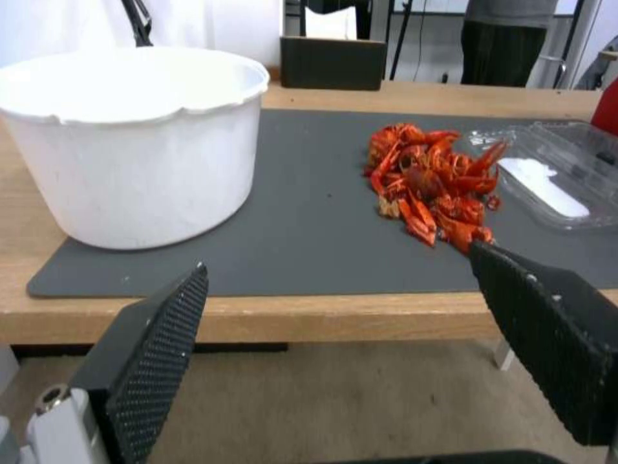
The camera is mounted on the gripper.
Between point <378, 386> and point <85, 168>, which is further from where the shot was taken?
Point <378, 386>.
Which is closest to the camera between point <141, 285> and point <395, 354>?
Point <141, 285>.
Please tell me the depth of point <230, 294> as seen from the camera.
22.6cm.
